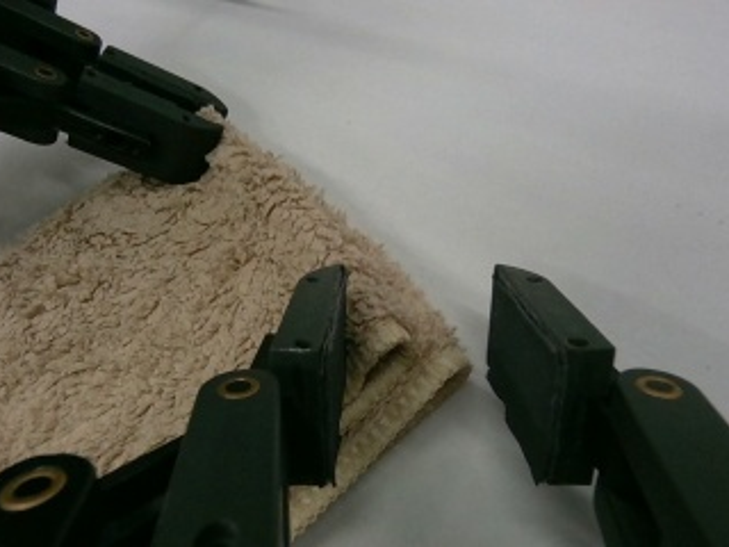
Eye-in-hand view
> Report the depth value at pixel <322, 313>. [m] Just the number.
0.077
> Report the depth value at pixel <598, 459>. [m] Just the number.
0.068
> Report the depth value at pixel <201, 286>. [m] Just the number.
0.118
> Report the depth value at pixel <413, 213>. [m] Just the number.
0.143
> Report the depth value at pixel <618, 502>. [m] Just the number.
0.063
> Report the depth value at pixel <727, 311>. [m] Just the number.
0.106
